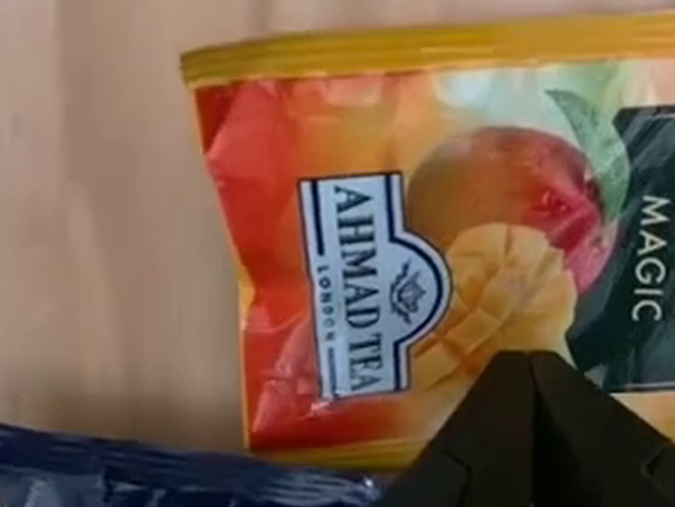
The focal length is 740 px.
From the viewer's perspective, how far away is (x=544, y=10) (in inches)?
2.76

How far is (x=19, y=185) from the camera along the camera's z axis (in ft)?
0.253

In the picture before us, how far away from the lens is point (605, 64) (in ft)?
0.234

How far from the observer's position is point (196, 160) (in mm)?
76

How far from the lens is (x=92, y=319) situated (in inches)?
3.24

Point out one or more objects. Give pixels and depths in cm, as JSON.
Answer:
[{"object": "orange-yellow mango tea sachet", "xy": [492, 223], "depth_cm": 7.8}, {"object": "dark blue sachet", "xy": [164, 496], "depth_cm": 8.7}]

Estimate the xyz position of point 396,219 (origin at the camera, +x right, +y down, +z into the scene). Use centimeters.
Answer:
(0.7, -0.4, 7.8)

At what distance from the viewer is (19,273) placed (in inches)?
3.17

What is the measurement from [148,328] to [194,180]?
17 mm

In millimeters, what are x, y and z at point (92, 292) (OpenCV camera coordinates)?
(-25, 4, 81)

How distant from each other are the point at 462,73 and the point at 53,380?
5.5 centimetres

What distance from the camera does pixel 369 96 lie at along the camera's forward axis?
73 mm

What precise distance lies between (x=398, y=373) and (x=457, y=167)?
0.99 inches

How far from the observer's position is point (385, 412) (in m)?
0.086

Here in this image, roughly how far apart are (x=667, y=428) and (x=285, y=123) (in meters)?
0.059
